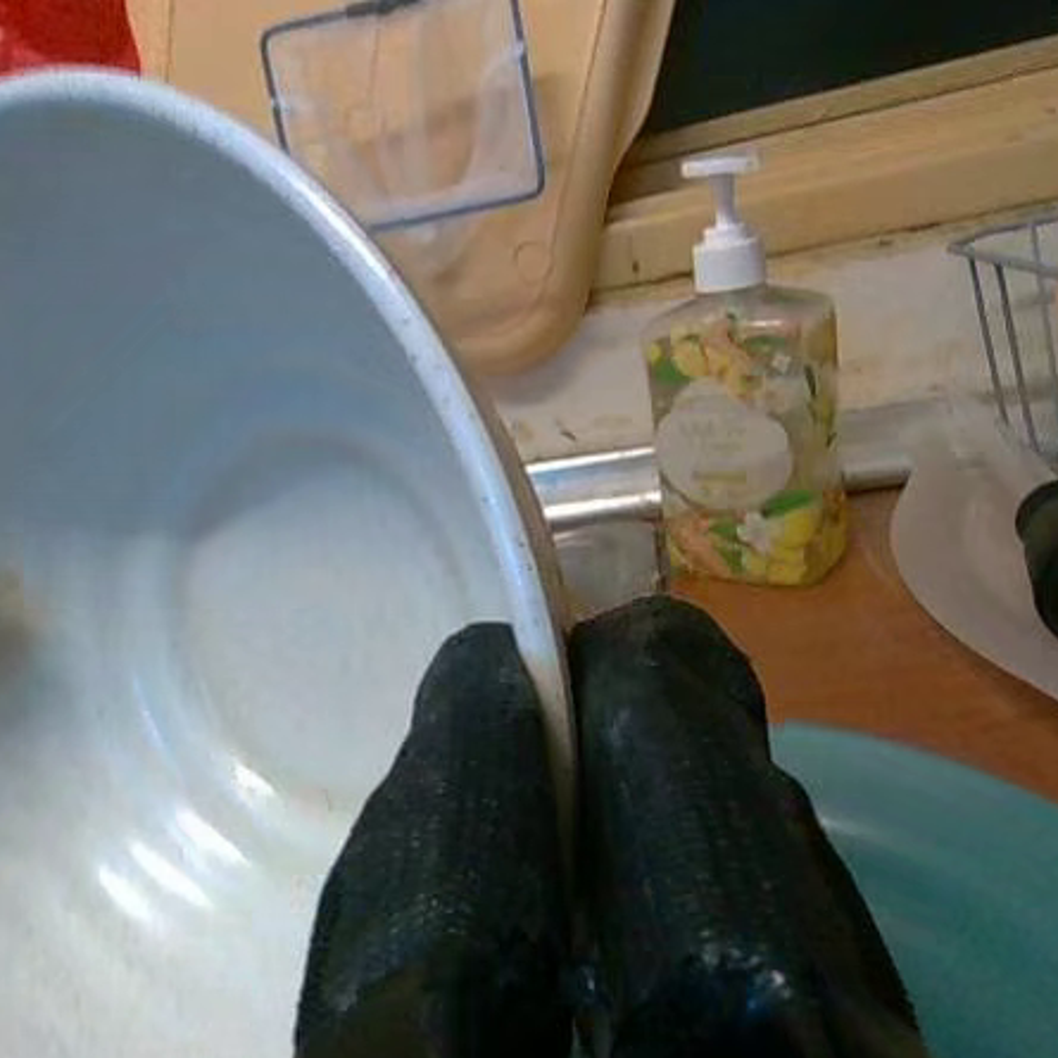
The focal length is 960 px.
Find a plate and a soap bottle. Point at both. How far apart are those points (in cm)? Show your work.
Plate: pixel (1021, 916), depth: about 21.5 cm
Soap bottle: pixel (742, 357), depth: about 39.4 cm
Gap across the image: about 16.4 cm
Depth gap = 39.4 - 21.5 = 17.9 cm
Straight-line distance = sqrt(gap across the image^2 + depth gap^2) = sqrt(16.4^2 + 17.9^2) = 24.3 cm
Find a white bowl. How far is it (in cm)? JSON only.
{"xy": [117, 379], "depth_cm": 16.7}
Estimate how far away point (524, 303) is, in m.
0.517
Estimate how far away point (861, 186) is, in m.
0.486
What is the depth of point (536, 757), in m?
0.071
